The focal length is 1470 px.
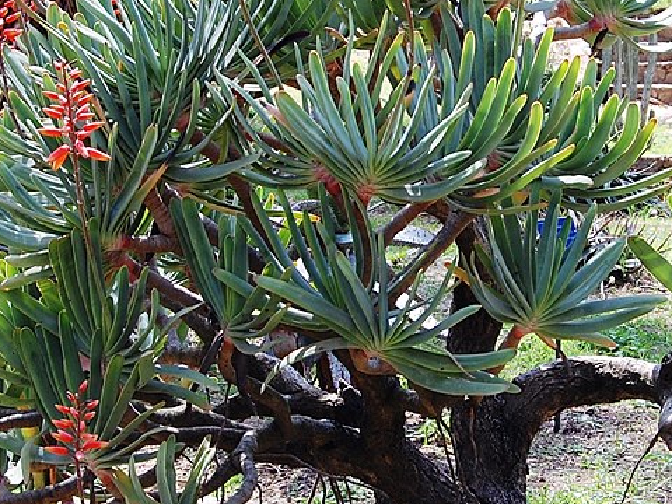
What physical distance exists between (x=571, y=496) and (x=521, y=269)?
2.44 metres

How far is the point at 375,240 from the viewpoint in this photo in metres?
2.59

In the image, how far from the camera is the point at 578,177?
2.59m

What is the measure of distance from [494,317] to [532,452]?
2901mm

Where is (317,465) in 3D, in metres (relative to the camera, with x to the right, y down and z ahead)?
(-0.04, 0.44, 3.10)

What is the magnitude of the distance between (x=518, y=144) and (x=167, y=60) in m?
0.62

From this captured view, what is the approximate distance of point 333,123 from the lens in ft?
7.59

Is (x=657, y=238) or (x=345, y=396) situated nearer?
(x=345, y=396)

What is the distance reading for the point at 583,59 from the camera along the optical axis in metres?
2.58

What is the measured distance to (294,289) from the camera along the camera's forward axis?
7.88 ft

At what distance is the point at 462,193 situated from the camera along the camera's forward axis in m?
2.51

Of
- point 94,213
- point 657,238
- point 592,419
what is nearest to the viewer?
point 94,213

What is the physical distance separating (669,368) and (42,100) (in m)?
1.45

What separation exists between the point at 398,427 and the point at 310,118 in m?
0.99

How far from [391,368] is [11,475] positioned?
2.67 feet

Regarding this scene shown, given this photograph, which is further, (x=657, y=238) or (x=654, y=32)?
(x=657, y=238)

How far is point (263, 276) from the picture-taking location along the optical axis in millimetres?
2433

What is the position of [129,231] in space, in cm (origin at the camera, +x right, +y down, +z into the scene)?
(-37, -4, 264)

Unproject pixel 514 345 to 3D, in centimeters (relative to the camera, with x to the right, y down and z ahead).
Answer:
(34, 18, 283)

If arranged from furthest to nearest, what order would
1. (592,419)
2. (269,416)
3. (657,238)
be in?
(657,238)
(592,419)
(269,416)

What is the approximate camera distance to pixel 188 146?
253 cm

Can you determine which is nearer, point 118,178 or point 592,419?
point 118,178

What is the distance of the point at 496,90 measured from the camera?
7.68 feet
